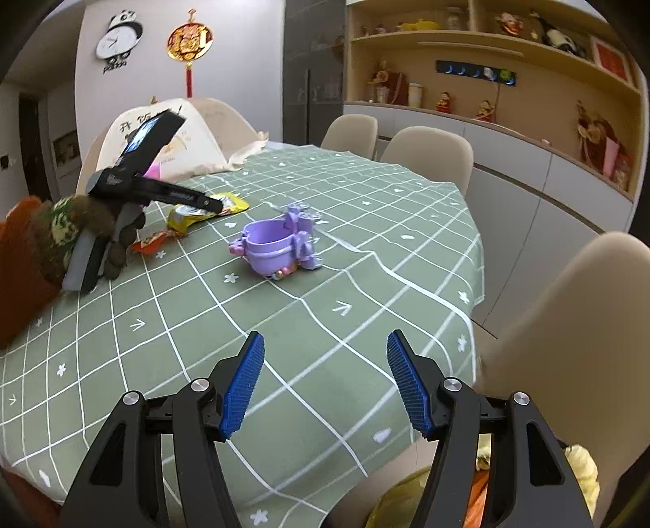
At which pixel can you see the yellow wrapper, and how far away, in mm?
(191, 215), 287 mm

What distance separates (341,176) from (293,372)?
0.42m

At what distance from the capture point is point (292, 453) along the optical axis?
0.11 meters

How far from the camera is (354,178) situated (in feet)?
1.57

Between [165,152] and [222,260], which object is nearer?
[222,260]

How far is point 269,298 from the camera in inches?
7.90

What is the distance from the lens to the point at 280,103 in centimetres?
186.7

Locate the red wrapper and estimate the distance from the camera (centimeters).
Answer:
(152, 244), 24.7 centimeters

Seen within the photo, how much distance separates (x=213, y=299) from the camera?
197mm

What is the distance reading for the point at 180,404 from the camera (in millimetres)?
61

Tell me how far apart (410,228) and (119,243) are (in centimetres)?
35.3

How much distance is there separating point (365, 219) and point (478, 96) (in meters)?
1.28

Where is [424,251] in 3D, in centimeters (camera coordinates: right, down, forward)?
(11.2, -2.5, 26.8)

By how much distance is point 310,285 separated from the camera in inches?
8.39

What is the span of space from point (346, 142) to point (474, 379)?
4.100 ft

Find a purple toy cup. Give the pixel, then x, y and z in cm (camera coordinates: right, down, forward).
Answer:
(276, 244), at (-3.9, -2.3, 19.9)

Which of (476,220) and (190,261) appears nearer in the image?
(190,261)

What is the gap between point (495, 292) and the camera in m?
1.02

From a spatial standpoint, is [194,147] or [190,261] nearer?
[190,261]

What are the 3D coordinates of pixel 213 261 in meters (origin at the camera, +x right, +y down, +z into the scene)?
(-0.115, -0.012, 0.239)
